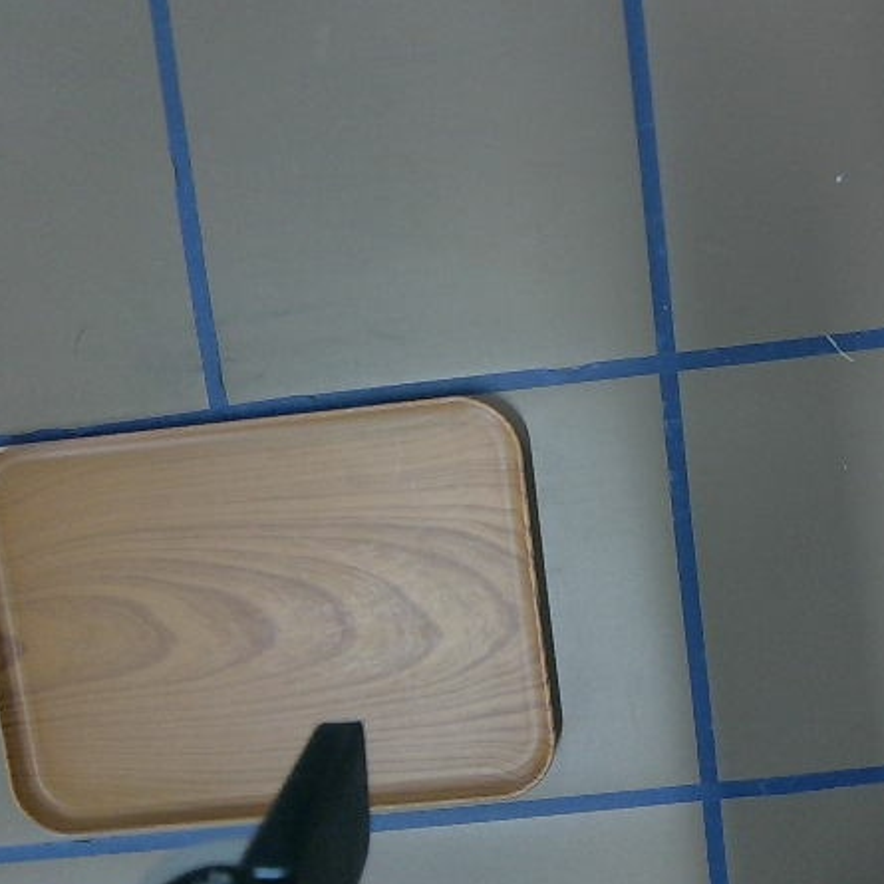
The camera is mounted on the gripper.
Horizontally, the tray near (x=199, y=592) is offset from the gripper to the left.
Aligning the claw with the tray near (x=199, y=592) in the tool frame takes 230 mm left and 89 mm down.
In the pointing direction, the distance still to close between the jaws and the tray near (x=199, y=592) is 366 mm.
